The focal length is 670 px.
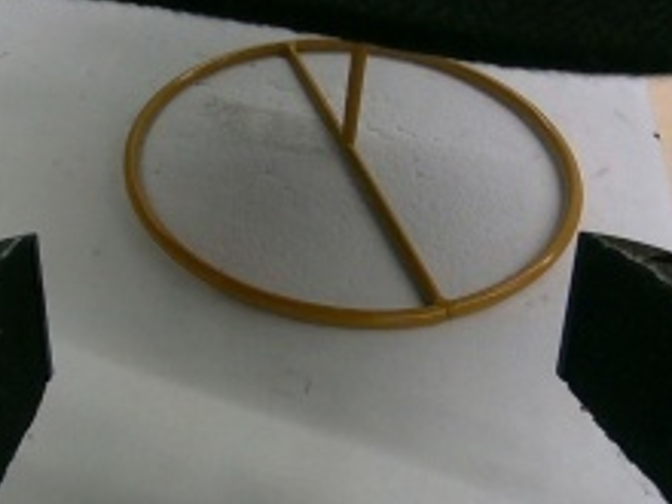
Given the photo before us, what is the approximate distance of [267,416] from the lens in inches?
6.54

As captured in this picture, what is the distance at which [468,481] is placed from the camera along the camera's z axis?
0.16 meters

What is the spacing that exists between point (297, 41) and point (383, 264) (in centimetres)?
13.5

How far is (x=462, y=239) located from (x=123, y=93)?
145 mm

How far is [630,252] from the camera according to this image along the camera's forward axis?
3.77 inches

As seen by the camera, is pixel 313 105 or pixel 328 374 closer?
pixel 328 374

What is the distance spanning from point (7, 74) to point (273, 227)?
0.14 meters

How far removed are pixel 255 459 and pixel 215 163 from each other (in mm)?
114

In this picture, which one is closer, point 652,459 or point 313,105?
point 652,459

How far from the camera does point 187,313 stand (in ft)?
0.61

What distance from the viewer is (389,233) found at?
21.7 centimetres

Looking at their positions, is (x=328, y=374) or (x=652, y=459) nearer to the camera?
(x=652, y=459)

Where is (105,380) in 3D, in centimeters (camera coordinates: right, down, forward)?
(-6.0, 3.4, 16.7)

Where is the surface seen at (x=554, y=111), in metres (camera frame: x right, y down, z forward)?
(0.085, -0.056, 0.279)

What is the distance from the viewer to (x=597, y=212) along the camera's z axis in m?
0.24

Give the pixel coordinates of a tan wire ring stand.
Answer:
(352, 190)

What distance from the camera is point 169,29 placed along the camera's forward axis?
0.30 m

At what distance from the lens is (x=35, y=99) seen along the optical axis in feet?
0.82
